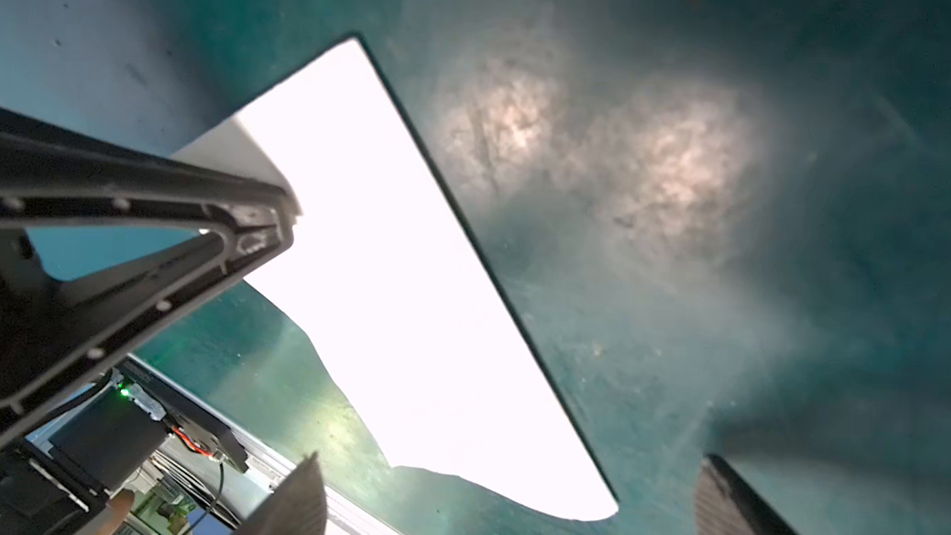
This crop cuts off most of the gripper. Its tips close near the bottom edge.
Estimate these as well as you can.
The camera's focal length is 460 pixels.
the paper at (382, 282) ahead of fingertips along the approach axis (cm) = 4.3
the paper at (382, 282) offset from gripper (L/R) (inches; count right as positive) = -1.3
